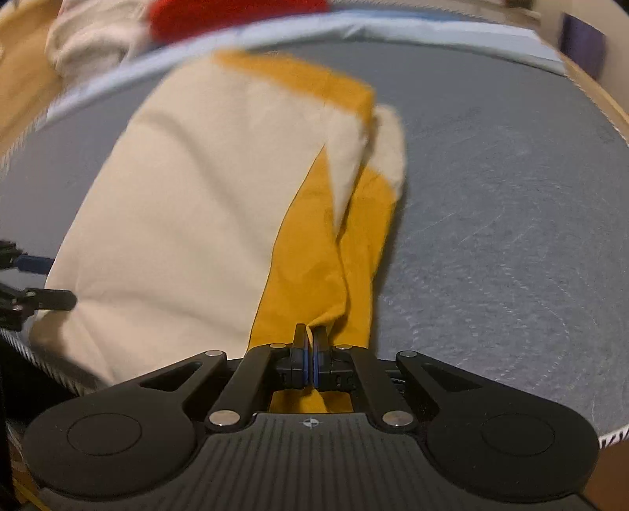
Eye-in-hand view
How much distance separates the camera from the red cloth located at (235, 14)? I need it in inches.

24.6

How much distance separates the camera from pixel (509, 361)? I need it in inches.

7.5

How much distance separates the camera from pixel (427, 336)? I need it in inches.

8.3

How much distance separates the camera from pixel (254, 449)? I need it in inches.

1.8

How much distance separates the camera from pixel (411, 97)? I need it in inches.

15.6

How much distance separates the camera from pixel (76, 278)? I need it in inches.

7.7

